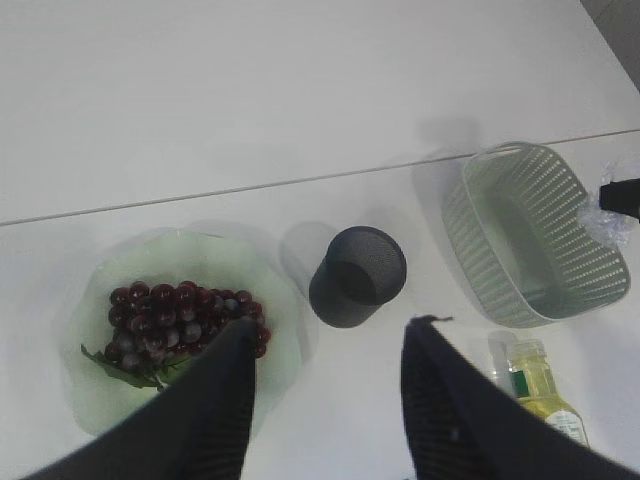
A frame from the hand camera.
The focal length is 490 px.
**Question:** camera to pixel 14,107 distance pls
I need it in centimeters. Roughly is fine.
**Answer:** about 59 cm

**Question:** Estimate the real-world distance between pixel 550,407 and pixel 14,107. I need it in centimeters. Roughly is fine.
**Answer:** about 69 cm

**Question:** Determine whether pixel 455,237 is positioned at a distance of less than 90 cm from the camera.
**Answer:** yes

